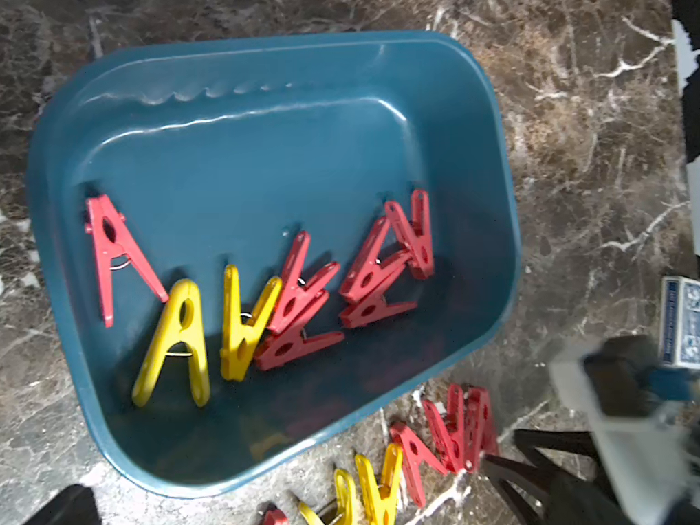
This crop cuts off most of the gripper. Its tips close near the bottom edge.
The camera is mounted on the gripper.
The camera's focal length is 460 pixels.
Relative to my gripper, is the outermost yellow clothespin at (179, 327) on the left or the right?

Left

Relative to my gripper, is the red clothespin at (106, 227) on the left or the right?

Left

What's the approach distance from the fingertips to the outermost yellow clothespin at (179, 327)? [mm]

120 mm

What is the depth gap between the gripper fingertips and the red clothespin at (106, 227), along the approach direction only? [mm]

132 mm

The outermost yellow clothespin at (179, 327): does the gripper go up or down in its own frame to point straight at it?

Down

